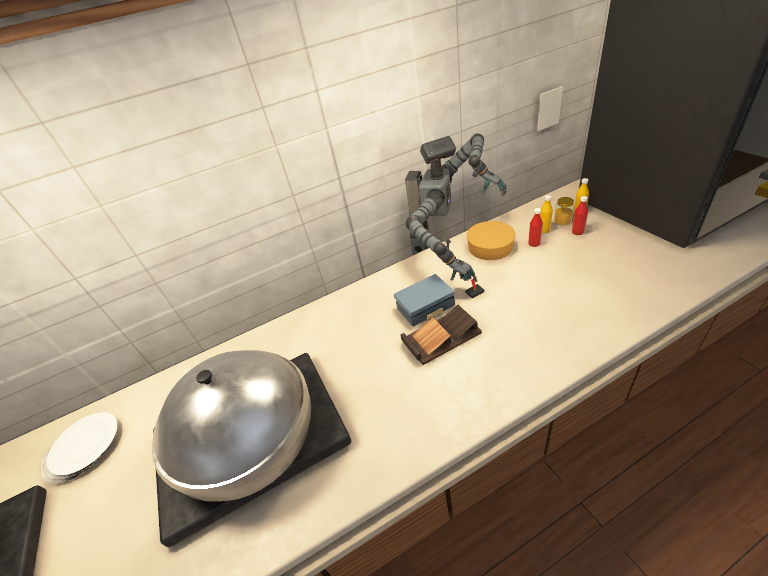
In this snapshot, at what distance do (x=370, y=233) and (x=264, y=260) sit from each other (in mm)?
734

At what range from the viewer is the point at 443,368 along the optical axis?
1722 mm

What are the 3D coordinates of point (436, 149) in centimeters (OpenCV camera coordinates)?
(28.5, -75.2, 218.1)

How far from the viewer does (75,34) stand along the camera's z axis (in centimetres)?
159.0

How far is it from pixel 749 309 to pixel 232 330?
3.354 meters

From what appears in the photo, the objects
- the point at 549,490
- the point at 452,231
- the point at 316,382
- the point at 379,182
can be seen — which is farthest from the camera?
the point at 452,231

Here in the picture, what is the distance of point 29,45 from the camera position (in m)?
1.547

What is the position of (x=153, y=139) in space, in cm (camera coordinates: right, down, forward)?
(-108.8, -70.1, 189.6)

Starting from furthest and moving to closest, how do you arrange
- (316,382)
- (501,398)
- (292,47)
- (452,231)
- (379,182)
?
1. (452,231)
2. (379,182)
3. (292,47)
4. (316,382)
5. (501,398)

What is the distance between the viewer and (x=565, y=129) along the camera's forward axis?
310.8cm

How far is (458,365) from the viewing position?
1.721 meters

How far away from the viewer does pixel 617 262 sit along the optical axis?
6.671 feet

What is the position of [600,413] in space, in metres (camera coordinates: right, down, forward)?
(1.232, 0.714, 2.288)

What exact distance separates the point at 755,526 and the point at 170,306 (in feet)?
10.552

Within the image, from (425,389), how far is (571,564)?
1.164m

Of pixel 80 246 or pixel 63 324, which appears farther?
pixel 63 324

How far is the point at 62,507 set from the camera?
153.0cm

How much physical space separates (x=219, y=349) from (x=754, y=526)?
2.706 metres

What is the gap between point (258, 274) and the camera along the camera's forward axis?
8.328ft

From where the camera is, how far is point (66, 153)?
1.774m

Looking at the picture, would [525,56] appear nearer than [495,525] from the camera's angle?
No

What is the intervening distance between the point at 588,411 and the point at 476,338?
0.890m
